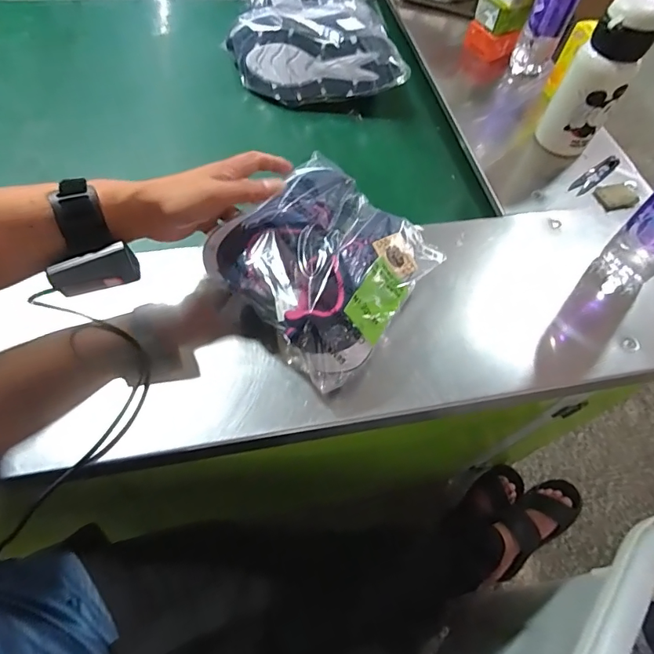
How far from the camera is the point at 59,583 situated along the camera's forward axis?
39.3 centimetres

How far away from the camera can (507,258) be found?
554 mm

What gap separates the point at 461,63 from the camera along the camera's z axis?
82.8cm

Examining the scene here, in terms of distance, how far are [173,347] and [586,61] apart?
64.4 cm

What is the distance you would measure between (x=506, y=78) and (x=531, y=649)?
2.967ft

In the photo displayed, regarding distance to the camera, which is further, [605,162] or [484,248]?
[605,162]

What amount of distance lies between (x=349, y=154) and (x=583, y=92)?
0.330 m

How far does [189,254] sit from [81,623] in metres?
0.377

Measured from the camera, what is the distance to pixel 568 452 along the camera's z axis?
1.163m

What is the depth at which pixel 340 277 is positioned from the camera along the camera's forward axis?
0.404 metres

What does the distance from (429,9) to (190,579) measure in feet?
3.680

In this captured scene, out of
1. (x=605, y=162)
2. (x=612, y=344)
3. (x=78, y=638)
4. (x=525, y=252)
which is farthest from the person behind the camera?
(x=605, y=162)

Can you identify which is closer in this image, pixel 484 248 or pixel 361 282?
pixel 361 282

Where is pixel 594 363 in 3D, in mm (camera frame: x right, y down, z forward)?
(292, 40, 482)

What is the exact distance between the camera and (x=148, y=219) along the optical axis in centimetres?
39.8

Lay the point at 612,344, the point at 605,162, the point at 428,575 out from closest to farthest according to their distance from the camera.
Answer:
the point at 612,344 → the point at 605,162 → the point at 428,575

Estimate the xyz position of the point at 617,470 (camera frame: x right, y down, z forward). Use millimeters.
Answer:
(749, 369, 1138)

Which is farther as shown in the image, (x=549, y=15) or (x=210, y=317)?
(x=549, y=15)

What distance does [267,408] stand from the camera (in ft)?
1.414

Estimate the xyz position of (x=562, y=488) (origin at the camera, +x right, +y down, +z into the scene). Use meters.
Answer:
(0.475, 0.325, 0.890)

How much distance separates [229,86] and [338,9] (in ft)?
0.730

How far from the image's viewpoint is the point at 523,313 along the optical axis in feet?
1.755

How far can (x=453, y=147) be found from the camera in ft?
2.299
